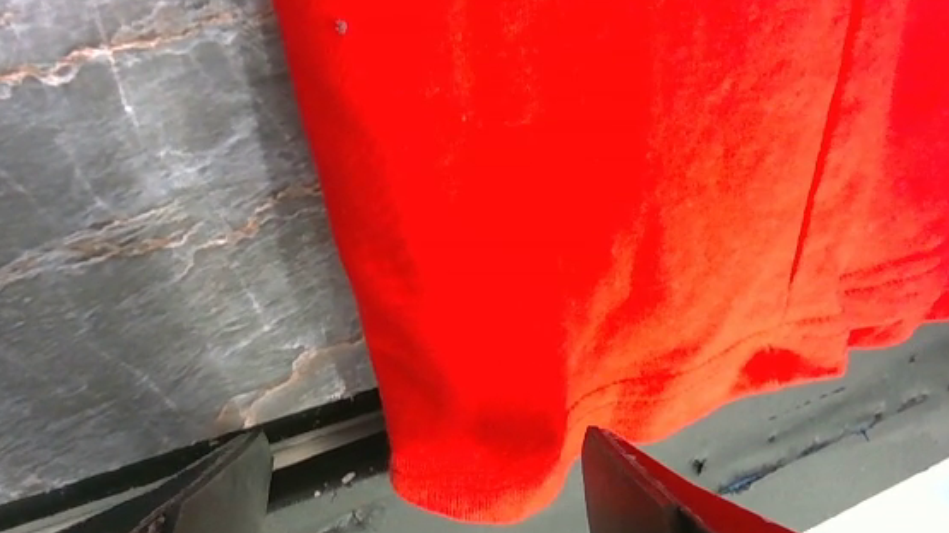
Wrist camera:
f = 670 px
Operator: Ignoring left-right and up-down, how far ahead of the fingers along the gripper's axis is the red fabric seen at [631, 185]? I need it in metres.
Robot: 0.037
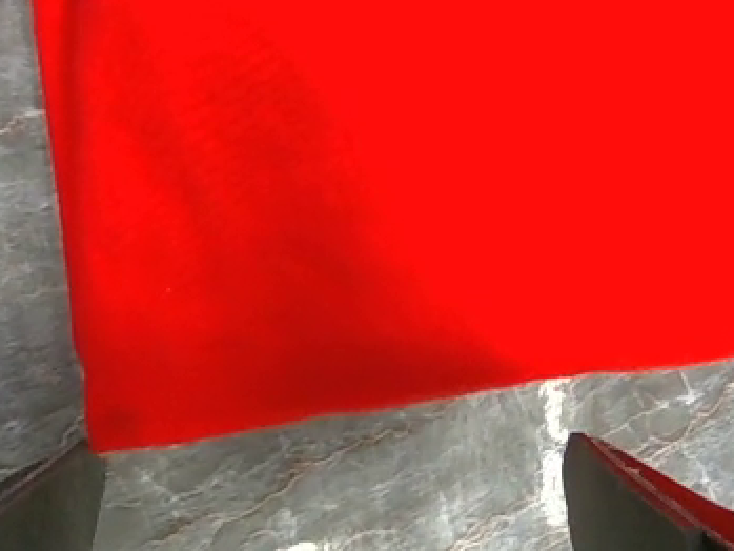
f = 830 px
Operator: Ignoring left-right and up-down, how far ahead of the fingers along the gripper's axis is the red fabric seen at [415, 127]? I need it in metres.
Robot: 0.056
